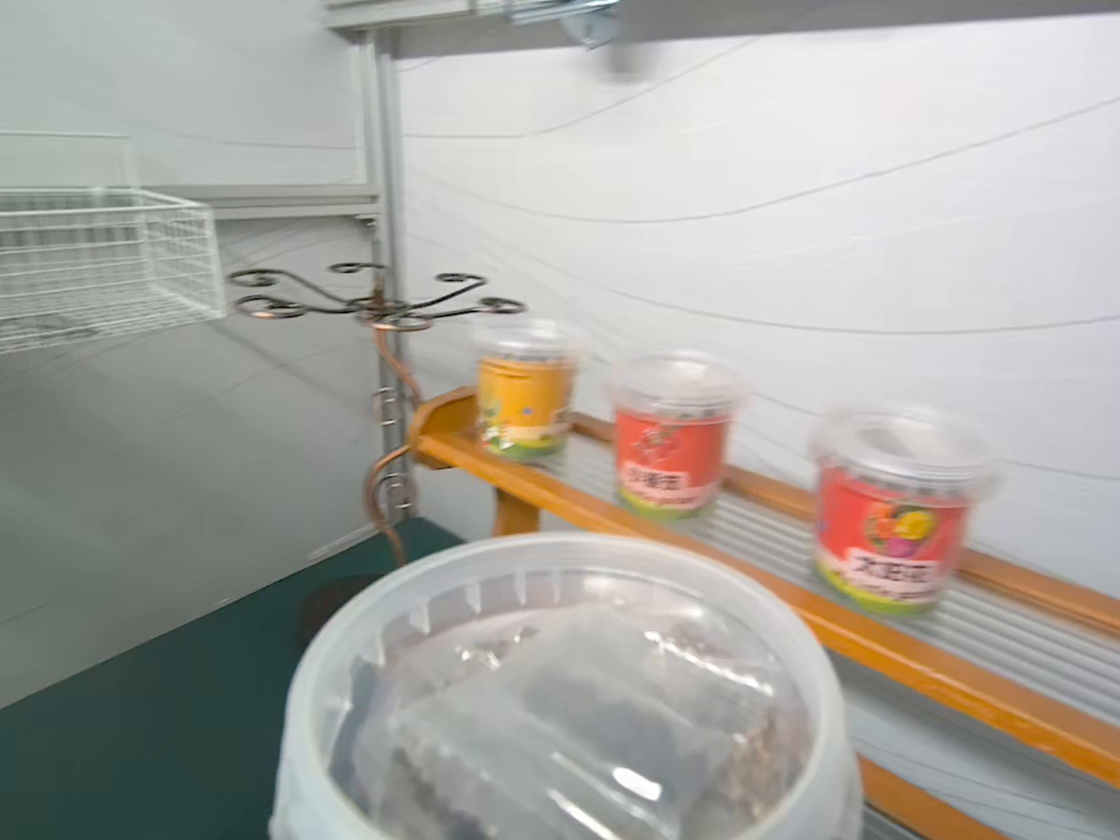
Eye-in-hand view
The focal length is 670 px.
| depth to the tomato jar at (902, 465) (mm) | 258 |
